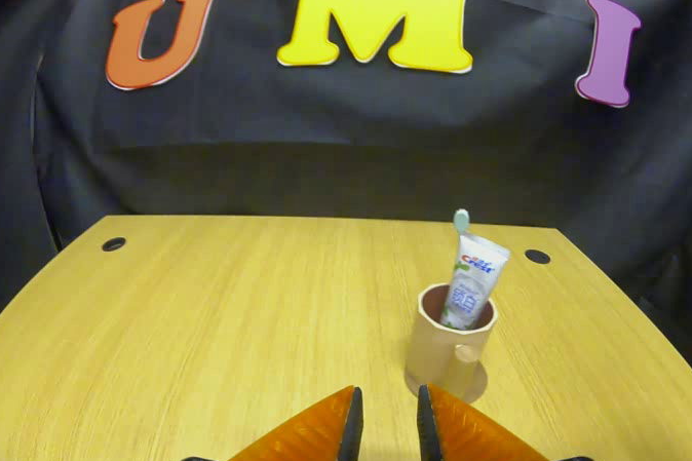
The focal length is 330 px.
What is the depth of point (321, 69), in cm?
42.9
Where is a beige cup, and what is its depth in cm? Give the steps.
Location: (447, 350)
Endpoints: (410, 335), (482, 348)
Size in the image = √((482 − 410)² + (348 − 335)²) = 73 px
Real size ≈ 6.3 cm
Distance = focal length × real size ÷ size in the image = 330 × 6.3 ÷ 73 = 28.5 cm
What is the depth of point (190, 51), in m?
0.369
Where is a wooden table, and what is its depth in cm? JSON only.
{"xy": [194, 324], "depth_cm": 32.9}
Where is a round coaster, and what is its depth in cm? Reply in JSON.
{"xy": [473, 389], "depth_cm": 29.6}
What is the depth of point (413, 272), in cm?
47.5
